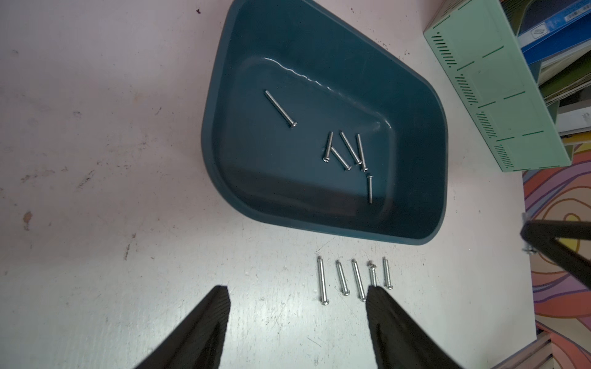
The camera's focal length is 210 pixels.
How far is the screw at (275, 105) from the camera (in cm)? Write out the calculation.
Actual span ≈ 4.3 cm
Edge pixels: (264, 92), (294, 126)
Apparent span = √((294 - 264)² + (126 - 92)²) = 45 px
Distance = focal length · actual span / apparent span = 210 · 4.3 / 45 = 20.1 cm
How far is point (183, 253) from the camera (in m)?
0.165
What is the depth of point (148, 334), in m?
0.151
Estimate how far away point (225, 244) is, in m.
0.180
